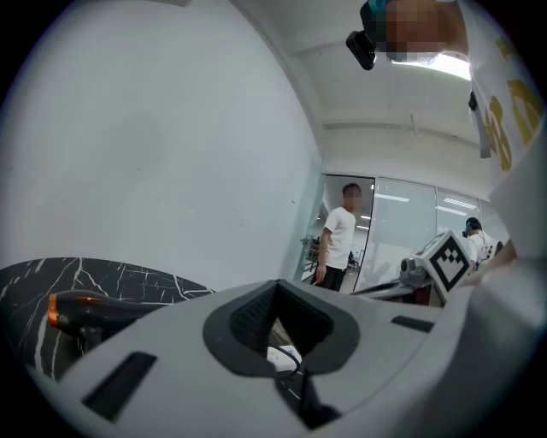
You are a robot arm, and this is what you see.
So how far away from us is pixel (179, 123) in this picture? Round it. Around 0.4 m.
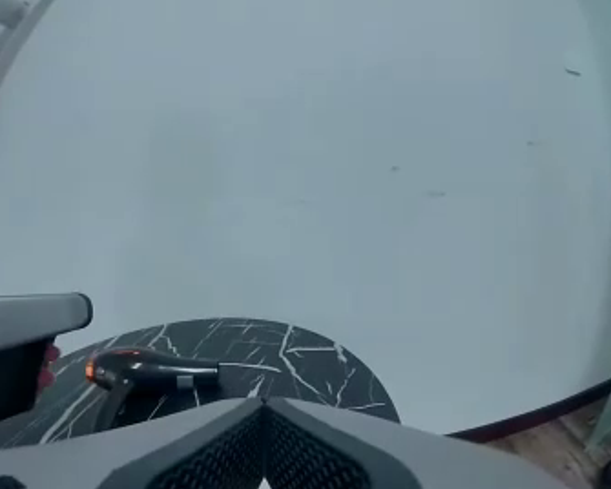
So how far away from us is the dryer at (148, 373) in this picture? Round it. Around 0.4 m.
